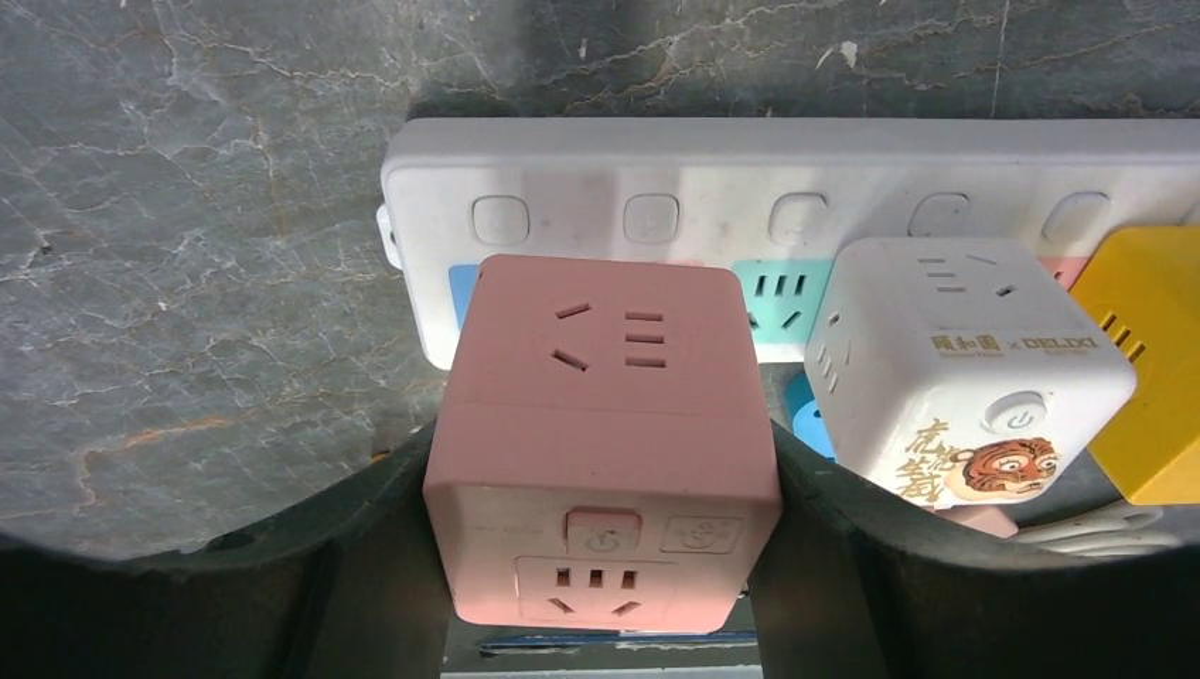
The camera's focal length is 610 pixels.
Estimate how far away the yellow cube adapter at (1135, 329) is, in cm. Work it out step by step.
Physical span ≈ 8.0 cm
Opposite edges: (1135, 227), (1135, 502)
Apparent span = 502 − 227 = 275 px
Distance from the camera = focal length × physical span / apparent span = 610 × 8.0 / 275 = 17.7 cm
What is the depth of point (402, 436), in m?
0.277
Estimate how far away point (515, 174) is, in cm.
16.0
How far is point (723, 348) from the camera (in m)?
0.117
